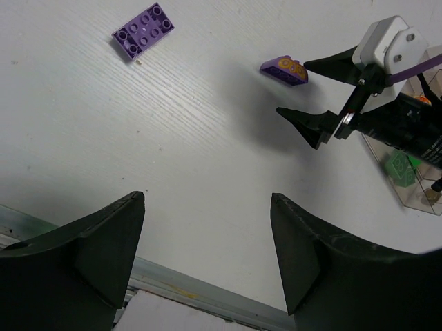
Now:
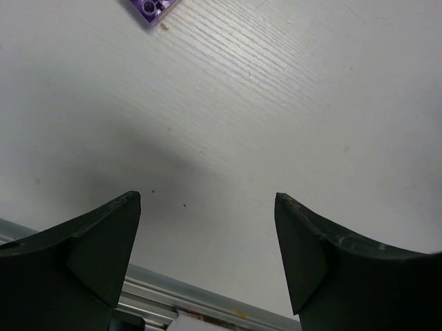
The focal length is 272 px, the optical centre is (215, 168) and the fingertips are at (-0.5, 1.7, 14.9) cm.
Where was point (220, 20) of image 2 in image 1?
[175, 62]
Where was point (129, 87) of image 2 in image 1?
[109, 101]
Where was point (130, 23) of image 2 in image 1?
[116, 58]
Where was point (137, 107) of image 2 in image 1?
[115, 114]
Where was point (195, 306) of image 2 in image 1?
[148, 286]
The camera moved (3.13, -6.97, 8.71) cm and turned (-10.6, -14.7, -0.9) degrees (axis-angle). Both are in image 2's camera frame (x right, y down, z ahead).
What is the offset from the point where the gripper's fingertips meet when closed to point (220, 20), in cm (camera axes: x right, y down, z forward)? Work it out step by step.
Same point in image 1: (175, 62)
Lens distortion: small
With the camera's turn undone = (175, 62) rotated by (10.6, 14.7, 0.9) degrees = (247, -1)
Disparity in x = 247 - 220 = 27 px
Pixels from centre = 247 - 215 = 32 px
Depth = (focal length · move right - pixels from centre · move ahead) / disparity = (272 · 3.13 - 32 · 8.71) / 27 = (851.36 - 278.72) / 27 = 572.64 / 27 = 21.2 cm
Right of the camera = (x - centre x) · depth / focal length = (220 - 215) · 21.2 / 272 = 0.4 cm
Down from the camera = (y - centre y) · depth / focal length = (20 - 168) · 21.2 / 272 = -11.5 cm
Offset = (right, down, depth) - fingertips = (0.4, -11.5, 21.2) - (-0.5, 1.7, 14.9) = (0.9, -13.2, 6.3) cm
Would the fingertips close on that exact spot? no
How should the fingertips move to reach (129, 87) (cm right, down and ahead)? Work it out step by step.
Same point in image 1: (109, 101)
Lens distortion: small
With the camera's turn undone = (109, 101) rotated by (10.6, 14.7, 0.9) degrees = (181, 49)
Disparity in x = 181 - 129 = 52 px
Pixels from centre = 181 - 215 = -34 px
Depth = (focal length · move right - pixels from centre · move ahead) / disparity = (272 · 3.13 - (-34) · 8.71) / 52 = (851.36 - (-296.14)) / 52 = 1147.5 / 52 = 22.1 cm
Right of the camera = (x - centre x) · depth / focal length = (129 - 215) · 22.1 / 272 = -7.0 cm
Down from the camera = (y - centre y) · depth / focal length = (87 - 168) · 22.1 / 272 = -6.6 cm
Offset = (right, down, depth) - fingertips = (-7.0, -6.6, 22.1) - (-0.5, 1.7, 14.9) = (-6.5, -8.3, 7.2) cm
Would the fingertips close on that exact spot? no
